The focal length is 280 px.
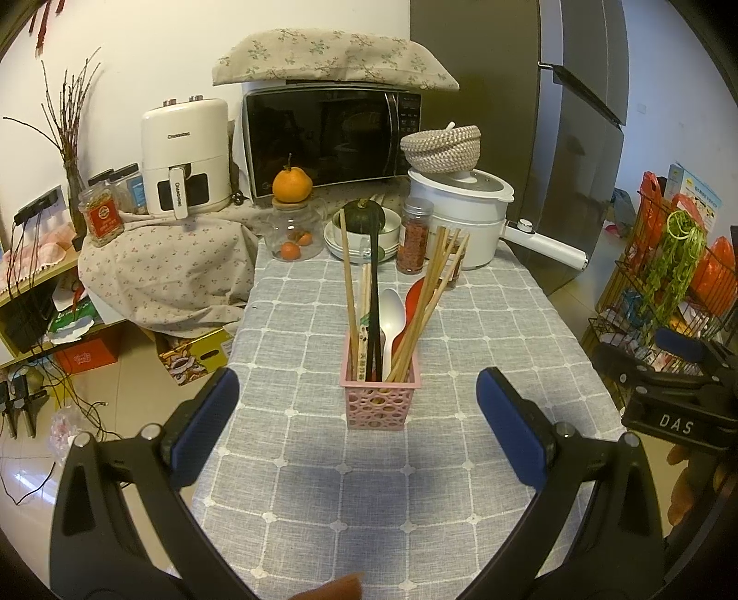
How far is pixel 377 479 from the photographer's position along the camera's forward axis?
25.9 centimetres

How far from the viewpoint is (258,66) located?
0.391 m

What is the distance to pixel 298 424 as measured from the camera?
31.4 cm

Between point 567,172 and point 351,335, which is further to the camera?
point 567,172

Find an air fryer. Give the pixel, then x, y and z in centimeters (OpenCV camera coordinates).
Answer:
(185, 157), at (-38.4, -29.8, 50.0)

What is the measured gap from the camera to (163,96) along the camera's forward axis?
54.2cm

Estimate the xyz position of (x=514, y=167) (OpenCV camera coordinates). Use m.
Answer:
(0.421, -0.328, 0.622)

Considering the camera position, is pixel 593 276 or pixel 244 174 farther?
pixel 593 276

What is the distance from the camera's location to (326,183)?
64.9cm

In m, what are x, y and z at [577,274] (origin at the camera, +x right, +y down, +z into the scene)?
(1.138, -0.082, 1.135)

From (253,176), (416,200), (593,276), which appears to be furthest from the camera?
(593,276)

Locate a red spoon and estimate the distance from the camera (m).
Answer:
(414, 296), 0.298 m

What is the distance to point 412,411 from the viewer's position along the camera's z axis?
33.0cm

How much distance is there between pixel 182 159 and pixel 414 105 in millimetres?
582

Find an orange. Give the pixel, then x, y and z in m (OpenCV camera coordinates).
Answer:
[292, 185], at (-0.124, -0.202, 0.510)

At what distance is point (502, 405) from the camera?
8.4 centimetres

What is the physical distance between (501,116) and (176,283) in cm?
93.9

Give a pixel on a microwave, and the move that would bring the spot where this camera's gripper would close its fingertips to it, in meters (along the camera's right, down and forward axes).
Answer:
(332, 139), offset (-0.055, -0.384, 0.457)

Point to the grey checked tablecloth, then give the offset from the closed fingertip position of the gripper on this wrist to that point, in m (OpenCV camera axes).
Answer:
[323,485], offset (-0.035, 0.175, 0.122)

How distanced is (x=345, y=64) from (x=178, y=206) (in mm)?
475

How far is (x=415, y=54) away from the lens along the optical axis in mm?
508

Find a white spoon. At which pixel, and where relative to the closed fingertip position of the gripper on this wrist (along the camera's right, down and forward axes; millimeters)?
(393,319), offset (40, -5, 170)

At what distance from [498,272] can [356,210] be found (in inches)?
13.40
